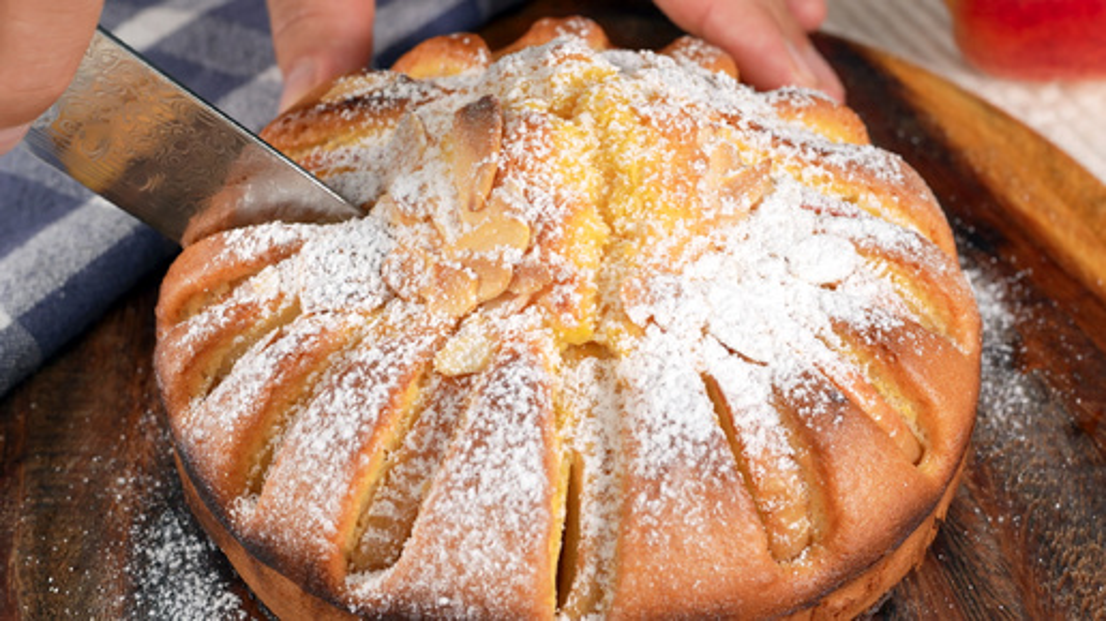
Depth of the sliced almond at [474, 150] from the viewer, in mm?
Roughly 325 mm from the viewpoint.
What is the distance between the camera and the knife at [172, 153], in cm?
The camera is 33.4 cm from the knife at [172, 153].
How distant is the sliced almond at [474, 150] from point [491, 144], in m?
Somewhere around 0.004 m.
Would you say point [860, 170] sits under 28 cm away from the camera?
No.
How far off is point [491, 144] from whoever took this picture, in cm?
About 32.3 cm from the camera.
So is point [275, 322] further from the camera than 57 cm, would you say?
No.
